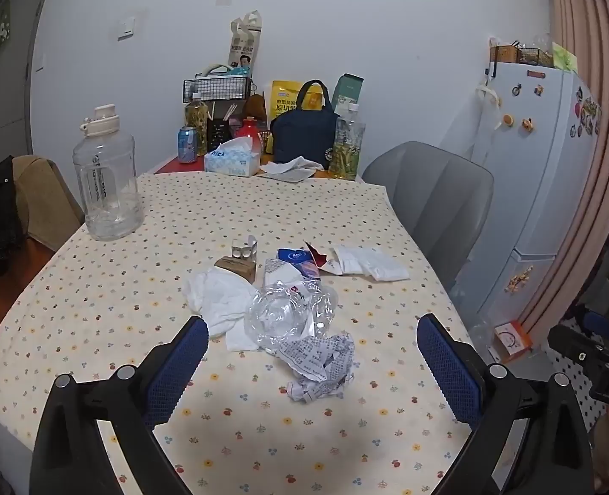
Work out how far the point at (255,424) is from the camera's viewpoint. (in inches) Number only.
7.2
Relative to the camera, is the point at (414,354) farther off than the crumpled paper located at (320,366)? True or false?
true
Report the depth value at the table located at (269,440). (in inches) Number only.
6.8
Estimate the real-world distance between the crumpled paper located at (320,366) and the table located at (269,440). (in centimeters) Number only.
8.0
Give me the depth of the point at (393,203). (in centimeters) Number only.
86.3
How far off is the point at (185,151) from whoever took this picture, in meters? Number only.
0.723
